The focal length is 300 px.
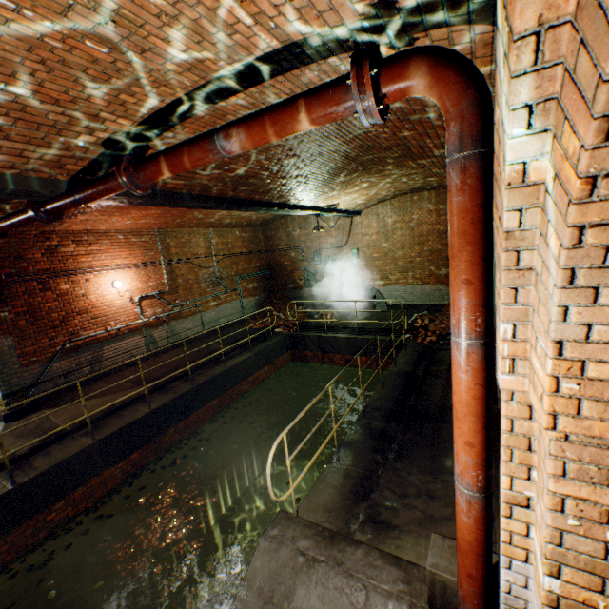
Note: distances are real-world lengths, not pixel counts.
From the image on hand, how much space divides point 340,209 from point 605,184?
9937 millimetres

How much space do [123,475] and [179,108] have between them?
289 inches

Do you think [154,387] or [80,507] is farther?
[154,387]

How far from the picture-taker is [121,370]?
8750mm

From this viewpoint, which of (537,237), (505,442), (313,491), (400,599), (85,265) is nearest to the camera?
(537,237)

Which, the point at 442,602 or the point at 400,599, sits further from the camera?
the point at 400,599

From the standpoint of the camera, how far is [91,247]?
8.20m

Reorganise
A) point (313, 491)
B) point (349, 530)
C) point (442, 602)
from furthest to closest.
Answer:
point (313, 491) → point (349, 530) → point (442, 602)

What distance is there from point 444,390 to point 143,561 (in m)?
7.88

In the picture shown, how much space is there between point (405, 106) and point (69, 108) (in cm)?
307

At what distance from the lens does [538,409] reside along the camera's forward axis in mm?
1394

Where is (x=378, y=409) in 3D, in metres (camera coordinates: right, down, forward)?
(1.48, 2.11, 6.11)

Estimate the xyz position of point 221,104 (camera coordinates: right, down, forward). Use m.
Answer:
(-0.79, -1.90, 2.88)

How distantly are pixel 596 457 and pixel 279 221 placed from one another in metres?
13.7

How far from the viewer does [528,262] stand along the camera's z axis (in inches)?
52.4

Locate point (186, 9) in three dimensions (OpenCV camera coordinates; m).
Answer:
(-0.67, -1.68, 1.73)

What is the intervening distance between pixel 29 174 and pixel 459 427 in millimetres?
4613

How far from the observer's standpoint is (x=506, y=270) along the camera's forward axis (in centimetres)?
139

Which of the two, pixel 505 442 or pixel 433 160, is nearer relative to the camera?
pixel 505 442

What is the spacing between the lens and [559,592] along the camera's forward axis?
147 cm

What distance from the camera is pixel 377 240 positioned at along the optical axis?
12.0 metres

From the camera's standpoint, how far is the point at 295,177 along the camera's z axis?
5836 mm

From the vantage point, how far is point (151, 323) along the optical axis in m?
9.66
